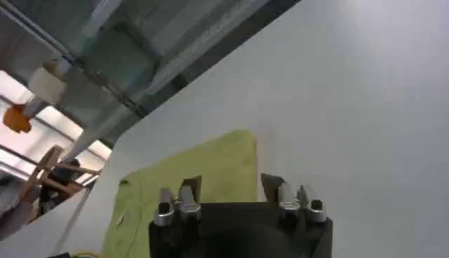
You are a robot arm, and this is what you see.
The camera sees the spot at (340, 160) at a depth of 20.5 cm.
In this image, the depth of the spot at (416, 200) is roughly 15.3 cm.
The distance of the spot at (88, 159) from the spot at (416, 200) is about 294.5 cm.
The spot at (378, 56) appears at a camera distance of 24.4 cm.
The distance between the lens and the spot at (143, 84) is 122.4 cm.
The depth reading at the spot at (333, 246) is 16.9 cm.
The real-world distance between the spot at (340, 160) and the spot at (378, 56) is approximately 12.7 cm.
